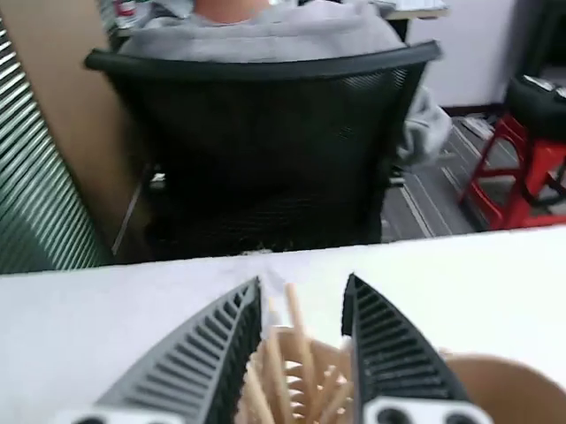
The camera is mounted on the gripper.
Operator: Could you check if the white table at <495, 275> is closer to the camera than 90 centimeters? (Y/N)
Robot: Y.
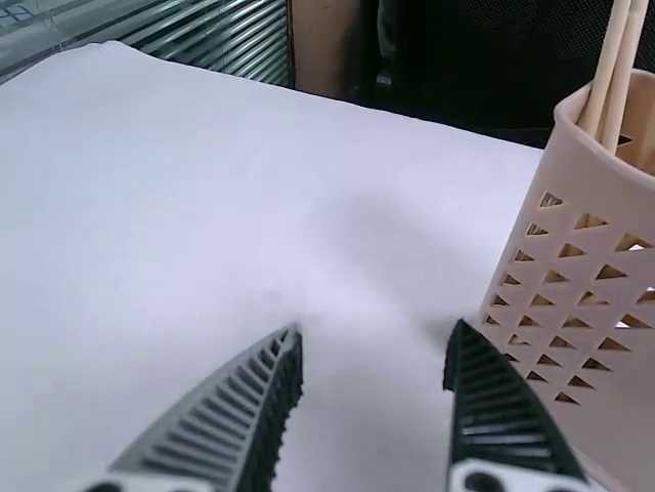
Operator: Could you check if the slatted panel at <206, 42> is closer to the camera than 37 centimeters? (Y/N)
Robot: N.
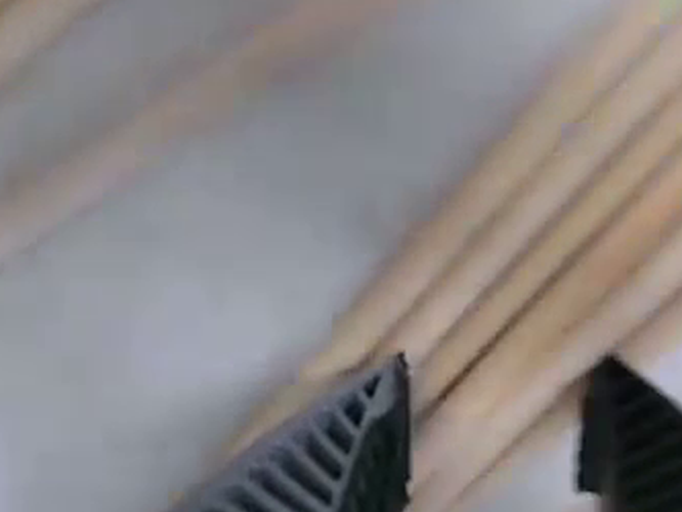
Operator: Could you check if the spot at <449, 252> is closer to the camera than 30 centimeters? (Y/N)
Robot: Y.
